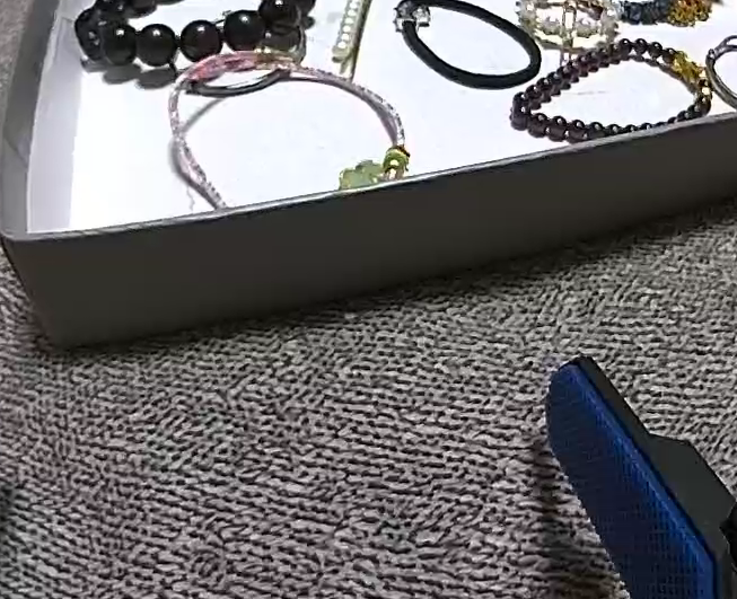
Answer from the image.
Which is the more faraway one, the spot at column 67, row 476 or the spot at column 323, row 38?
The spot at column 323, row 38.
am i right that the spot at column 683, row 181 is further from camera than the spot at column 588, row 122
Write 1 for yes and 0 for no.
0
In three-dimensional space, how far apart are the spot at column 323, row 38 and the spot at column 683, row 181 (centimeters)? No need to be exact.
13 centimeters.
